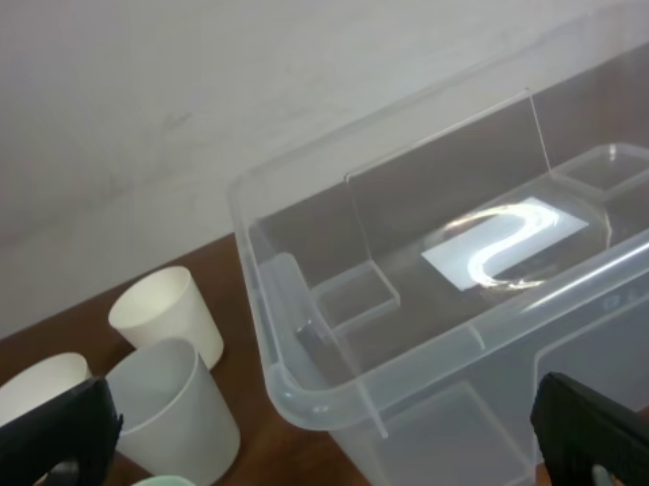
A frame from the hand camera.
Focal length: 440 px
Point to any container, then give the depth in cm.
506,270, 35.4 centimetres

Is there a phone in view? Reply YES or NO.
NO

